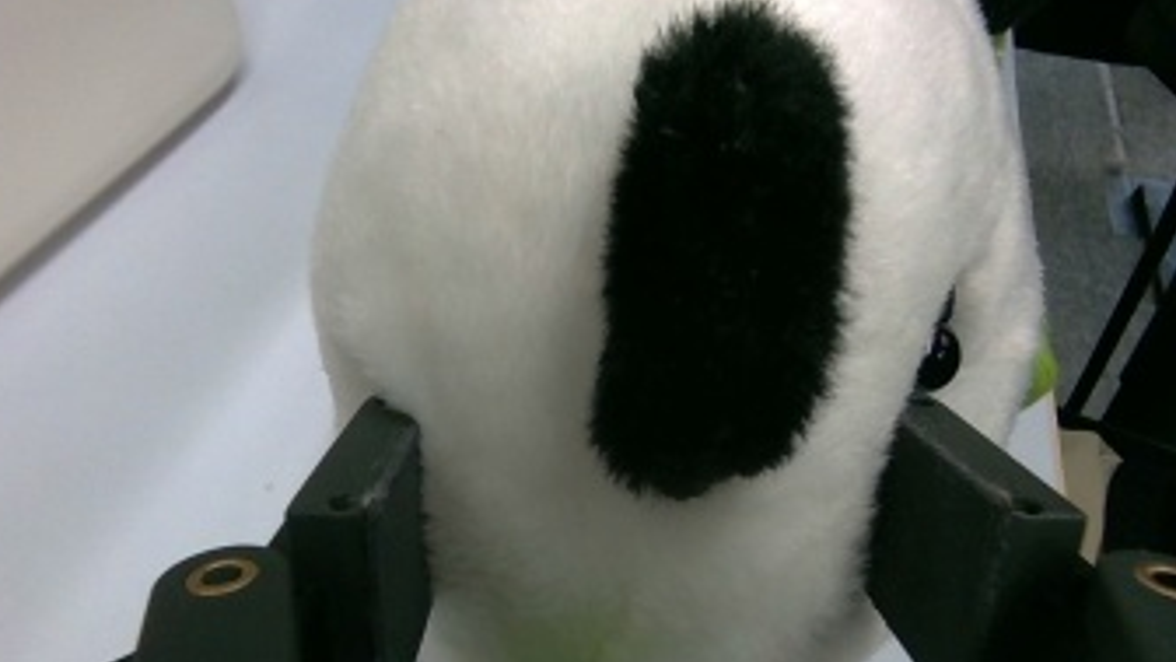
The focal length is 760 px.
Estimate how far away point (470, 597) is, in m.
0.094
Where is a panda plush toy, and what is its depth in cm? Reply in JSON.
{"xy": [677, 243], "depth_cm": 7.1}
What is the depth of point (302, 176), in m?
0.282
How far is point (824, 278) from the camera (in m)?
0.072
